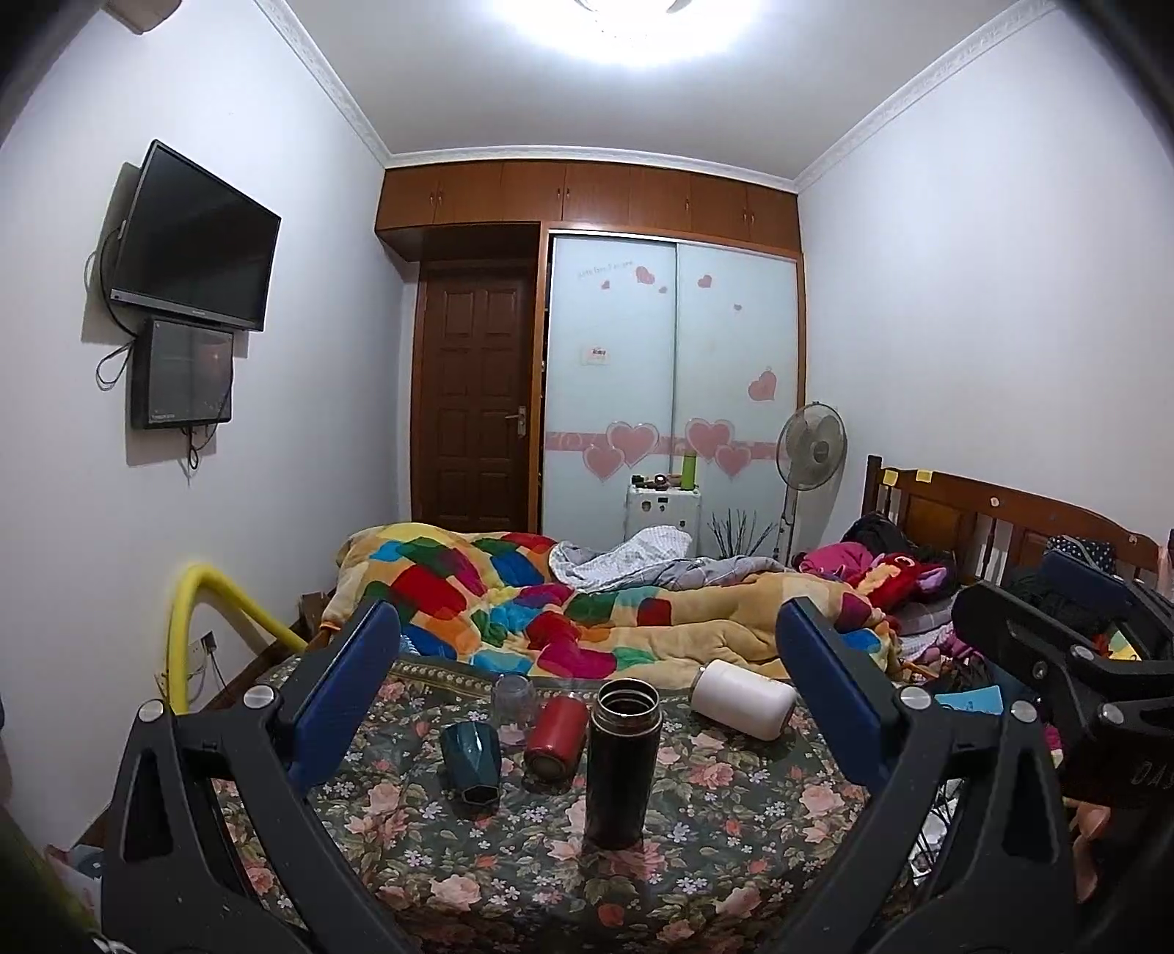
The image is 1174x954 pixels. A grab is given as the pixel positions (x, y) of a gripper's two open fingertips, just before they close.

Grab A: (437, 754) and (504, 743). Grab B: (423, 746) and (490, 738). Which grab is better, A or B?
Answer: A

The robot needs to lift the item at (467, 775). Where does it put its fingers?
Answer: [[437, 767], [511, 760]]

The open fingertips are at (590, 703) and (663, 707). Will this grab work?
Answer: Yes

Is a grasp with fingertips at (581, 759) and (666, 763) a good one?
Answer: No

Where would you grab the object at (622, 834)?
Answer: [[577, 720], [674, 726]]

